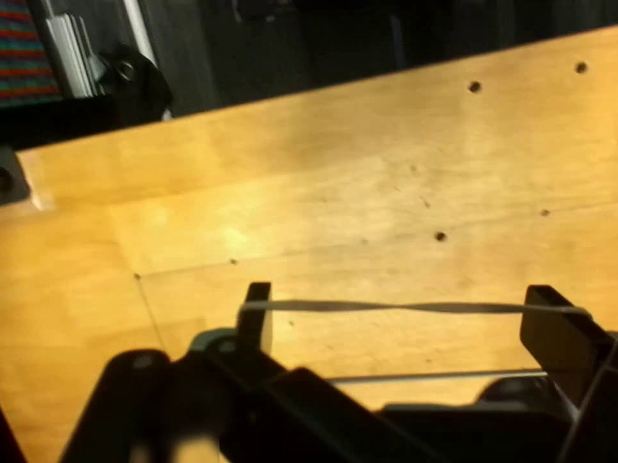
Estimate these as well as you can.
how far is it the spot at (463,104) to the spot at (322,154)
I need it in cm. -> They're about 12.9 centimeters apart.
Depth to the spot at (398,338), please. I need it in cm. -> About 46.9 centimeters.
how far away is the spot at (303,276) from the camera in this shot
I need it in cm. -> I'd estimate 47.3 centimeters.
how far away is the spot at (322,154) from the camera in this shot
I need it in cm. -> The camera is 43.4 centimeters from the spot at (322,154).
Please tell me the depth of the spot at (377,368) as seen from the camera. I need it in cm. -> It's roughly 48.3 centimeters from the lens.
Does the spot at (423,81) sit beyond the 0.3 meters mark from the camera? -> yes
